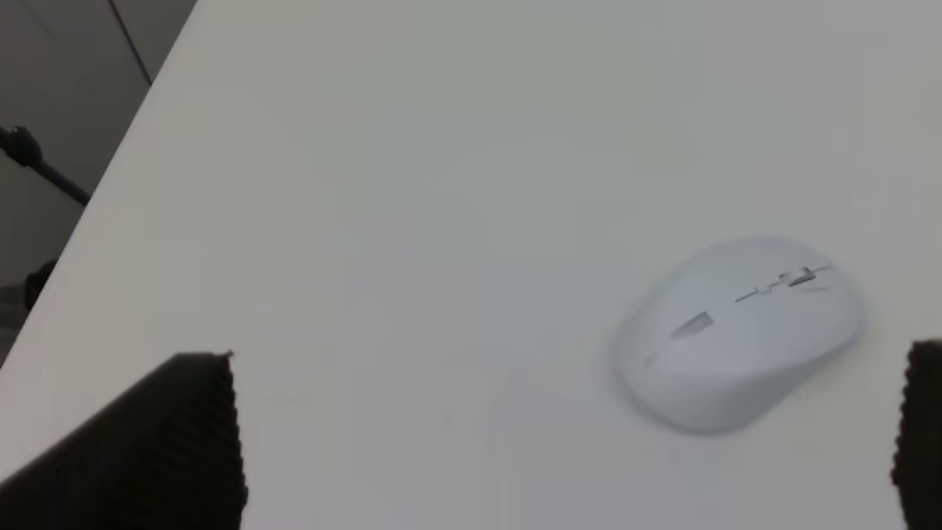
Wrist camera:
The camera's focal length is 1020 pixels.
### For my lab report, what is the width of the mouse? Use m. Answer in JSON.
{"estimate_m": 0.065}

### Which one is more in the foreground, the mouse or the dark stand? Answer in JSON.
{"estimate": "mouse"}

